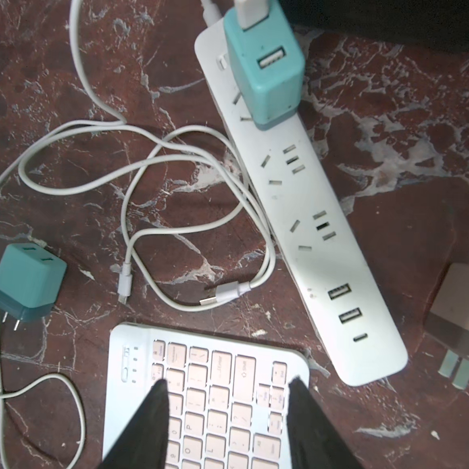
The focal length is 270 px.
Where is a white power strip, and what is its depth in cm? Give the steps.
Position in the image: (328, 267)
Opposite edges: (266, 215), (330, 186)
Apparent size = √((330 − 266)² + (215 − 186)²) = 70 px
Actual size ≈ 4.0 cm
Depth = focal length × actual size / apparent size = 270 × 4.0 / 70 = 15.4 cm
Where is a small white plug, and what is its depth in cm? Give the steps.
Position in the image: (124, 281)
Opposite edges: (122, 303), (127, 262)
Apparent size = √((127 − 122)² + (303 − 262)²) = 41 px
Actual size ≈ 3.1 cm
Depth = focal length × actual size / apparent size = 270 × 3.1 / 41 = 20.4 cm
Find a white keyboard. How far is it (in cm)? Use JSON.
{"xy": [229, 378], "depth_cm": 19.4}
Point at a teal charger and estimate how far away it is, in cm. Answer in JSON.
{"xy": [27, 279], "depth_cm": 20.3}
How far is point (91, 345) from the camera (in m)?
0.22
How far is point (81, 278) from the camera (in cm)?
22.3
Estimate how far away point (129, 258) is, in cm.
20.4
